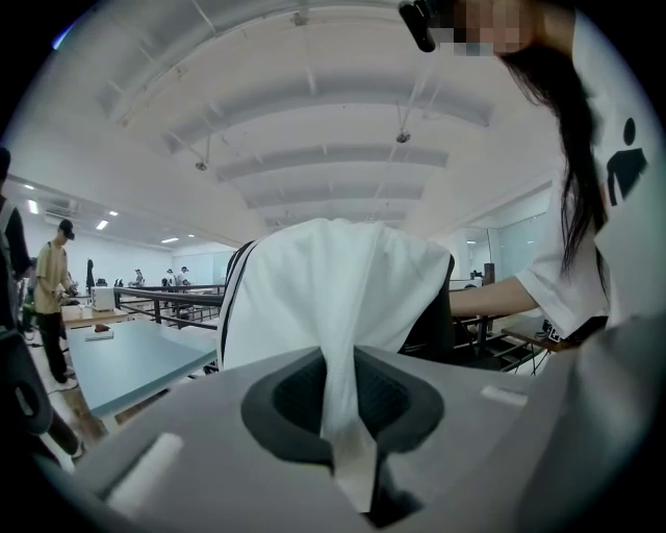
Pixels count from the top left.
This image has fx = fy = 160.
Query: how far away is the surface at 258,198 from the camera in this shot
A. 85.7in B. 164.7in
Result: B.
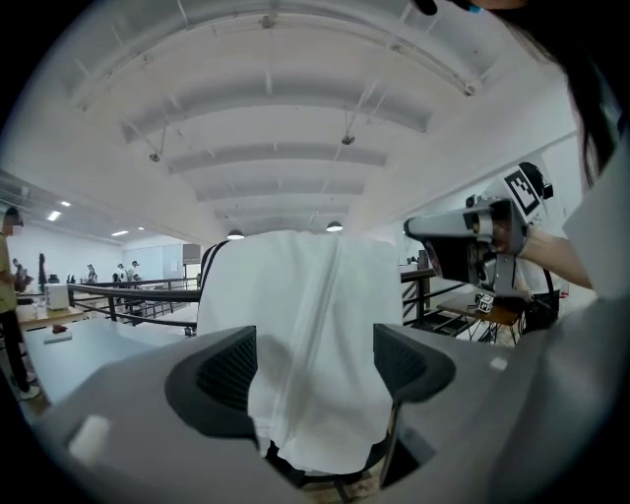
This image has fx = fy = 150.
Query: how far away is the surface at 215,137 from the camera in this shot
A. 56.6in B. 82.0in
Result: B.
